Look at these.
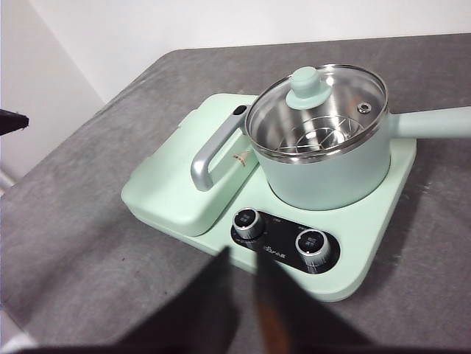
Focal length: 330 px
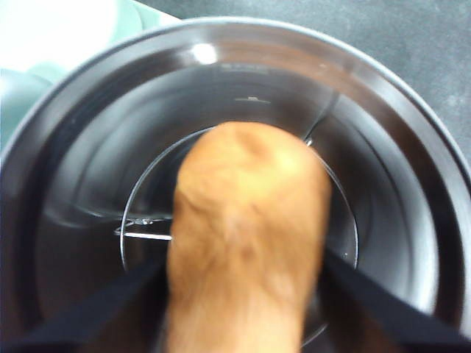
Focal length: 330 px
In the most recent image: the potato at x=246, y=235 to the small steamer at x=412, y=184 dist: 0.059 m
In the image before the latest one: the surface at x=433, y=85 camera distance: 0.538 m
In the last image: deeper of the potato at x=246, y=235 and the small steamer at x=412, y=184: the small steamer
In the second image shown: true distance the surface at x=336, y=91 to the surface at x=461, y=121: 0.166 m
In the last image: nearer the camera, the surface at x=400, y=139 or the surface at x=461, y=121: the surface at x=400, y=139
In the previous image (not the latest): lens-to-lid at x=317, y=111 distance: 0.354 m
